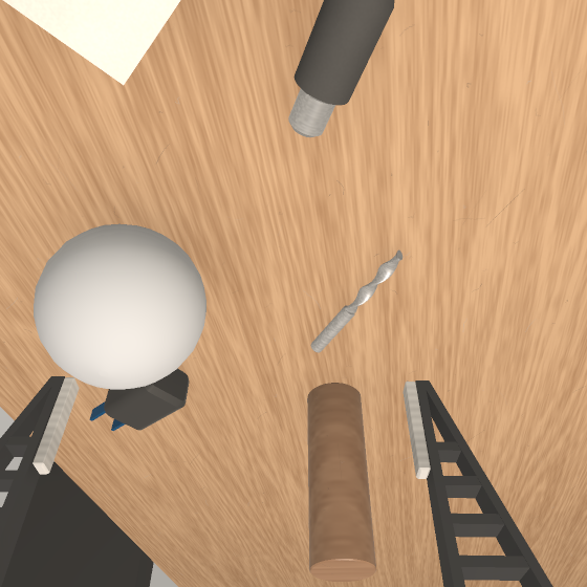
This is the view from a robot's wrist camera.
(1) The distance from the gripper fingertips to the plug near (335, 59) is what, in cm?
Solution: approximately 8.6cm
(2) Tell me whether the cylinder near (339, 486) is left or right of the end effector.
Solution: right
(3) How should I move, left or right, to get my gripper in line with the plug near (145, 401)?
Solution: left
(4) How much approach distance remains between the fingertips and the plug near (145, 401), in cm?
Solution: approximately 6.3cm
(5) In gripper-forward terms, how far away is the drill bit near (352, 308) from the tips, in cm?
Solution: approximately 7.8cm
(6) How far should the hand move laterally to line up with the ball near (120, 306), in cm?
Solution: left 3.9cm
